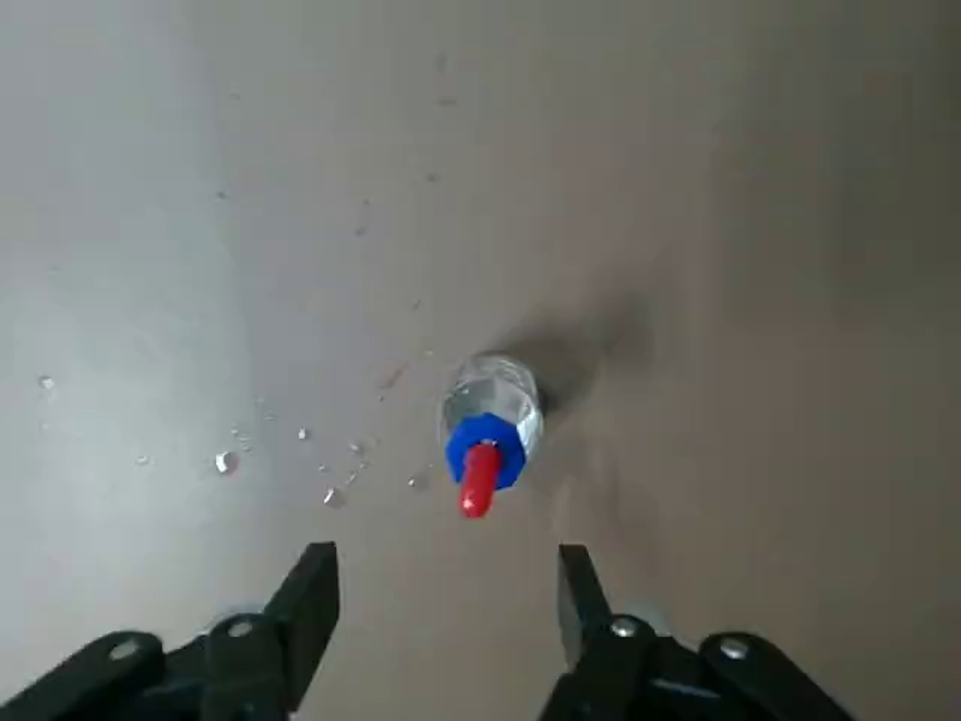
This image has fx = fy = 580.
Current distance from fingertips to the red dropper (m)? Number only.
0.091
